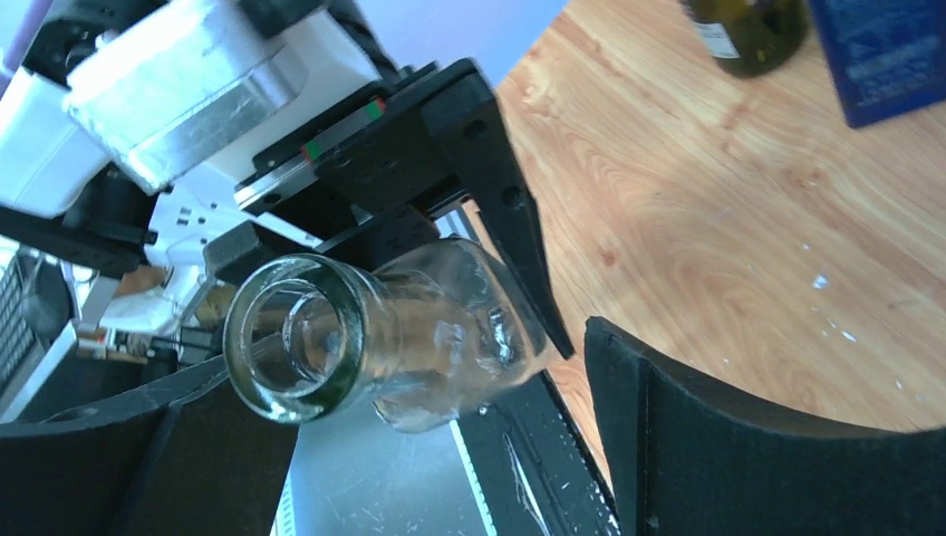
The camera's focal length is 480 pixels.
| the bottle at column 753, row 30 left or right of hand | right |
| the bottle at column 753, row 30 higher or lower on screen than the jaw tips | higher |
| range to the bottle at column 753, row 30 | 38 centimetres |
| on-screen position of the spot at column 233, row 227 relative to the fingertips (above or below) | above |
